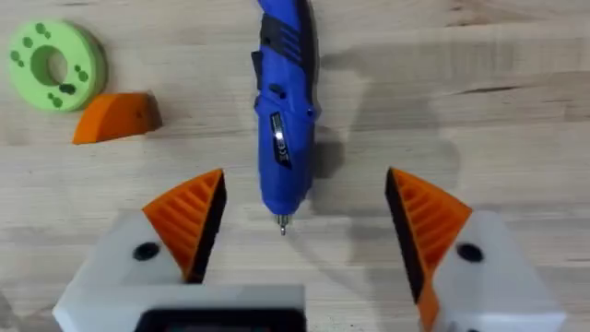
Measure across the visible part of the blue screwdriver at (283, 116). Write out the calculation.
Actual size: about 5.3 cm
Edge pixels: (257, 117), (316, 116)
Apparent size = sqrt((316 - 257)^2 + (117 - 116)^2) = 59 px
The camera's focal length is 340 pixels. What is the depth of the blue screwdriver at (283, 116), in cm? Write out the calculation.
Depth = focal length * actual size / apparent size = 340 * 5.3 / 59 = 30.5 cm
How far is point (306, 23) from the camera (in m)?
0.289
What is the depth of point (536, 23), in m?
0.300
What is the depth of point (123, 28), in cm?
33.0
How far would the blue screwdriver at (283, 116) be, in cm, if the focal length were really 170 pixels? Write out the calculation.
Depth = focal length * actual size / apparent size = 170 * 5.3 / 59 = 15.3 cm
